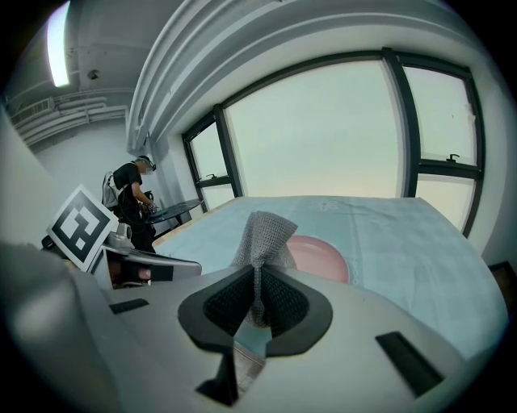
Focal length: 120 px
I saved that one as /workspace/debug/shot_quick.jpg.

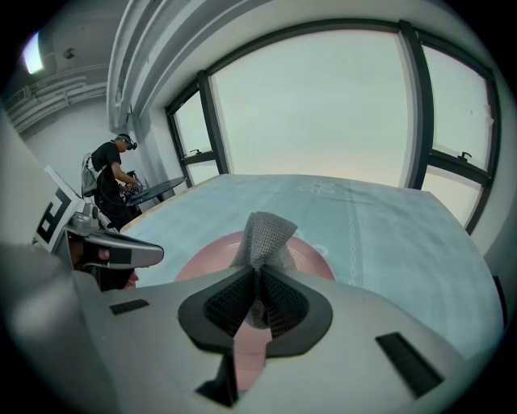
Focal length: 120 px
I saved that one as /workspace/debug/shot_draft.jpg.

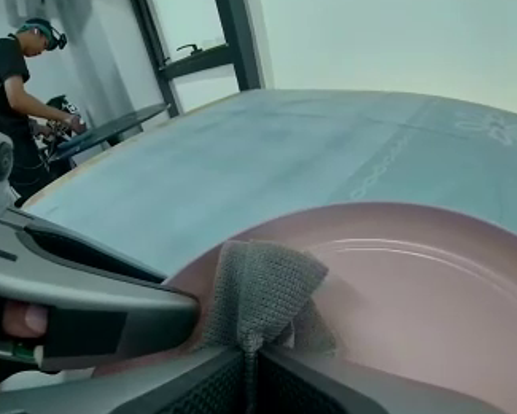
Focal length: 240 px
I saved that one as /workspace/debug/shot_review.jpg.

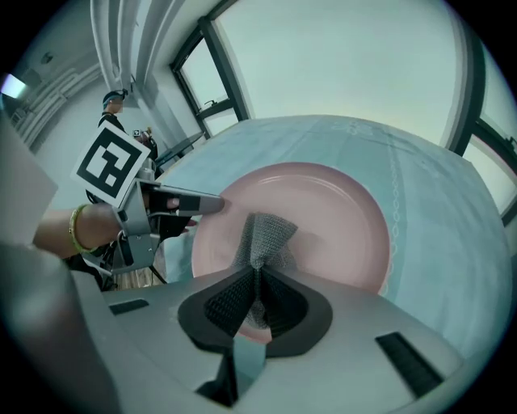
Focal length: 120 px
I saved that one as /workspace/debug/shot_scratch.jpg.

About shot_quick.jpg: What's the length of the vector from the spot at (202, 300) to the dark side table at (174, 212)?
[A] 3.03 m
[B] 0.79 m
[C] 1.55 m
C
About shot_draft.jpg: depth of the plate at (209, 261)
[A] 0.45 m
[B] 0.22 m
B
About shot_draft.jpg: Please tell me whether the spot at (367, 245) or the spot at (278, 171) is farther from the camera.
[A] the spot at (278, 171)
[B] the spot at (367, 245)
A
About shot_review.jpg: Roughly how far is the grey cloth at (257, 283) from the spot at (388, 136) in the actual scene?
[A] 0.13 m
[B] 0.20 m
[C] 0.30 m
C
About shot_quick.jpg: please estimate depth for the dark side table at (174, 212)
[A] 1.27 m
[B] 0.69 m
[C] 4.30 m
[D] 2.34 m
A
